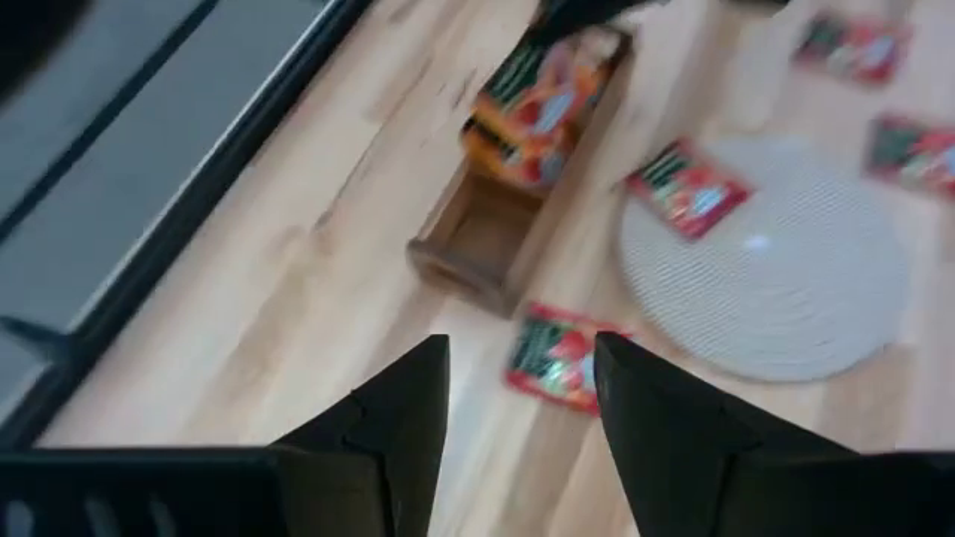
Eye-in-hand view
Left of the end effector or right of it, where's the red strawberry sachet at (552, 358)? Right
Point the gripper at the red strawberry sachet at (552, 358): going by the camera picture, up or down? Down
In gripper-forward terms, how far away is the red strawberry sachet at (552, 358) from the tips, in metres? 0.202 meters
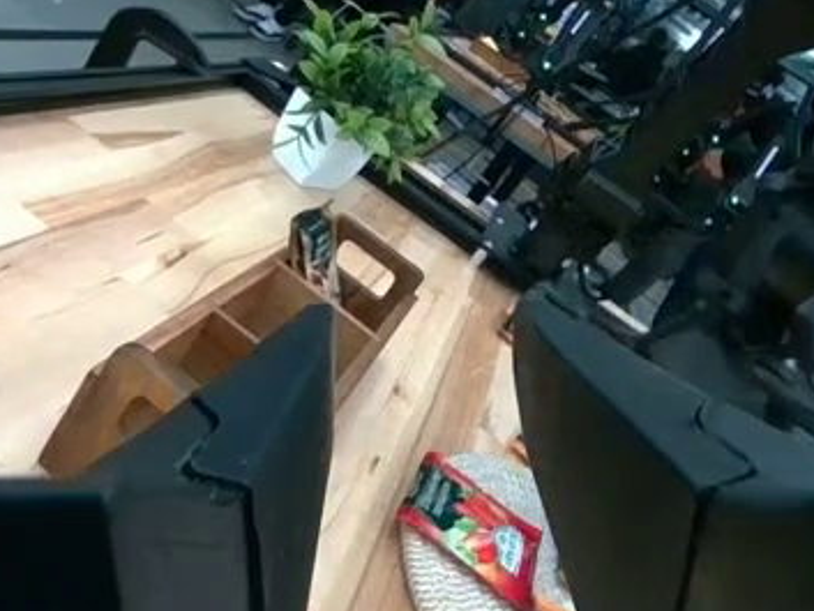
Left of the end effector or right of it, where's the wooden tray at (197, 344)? Left
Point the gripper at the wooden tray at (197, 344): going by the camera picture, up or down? Down
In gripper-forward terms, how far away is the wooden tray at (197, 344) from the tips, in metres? 0.201 meters
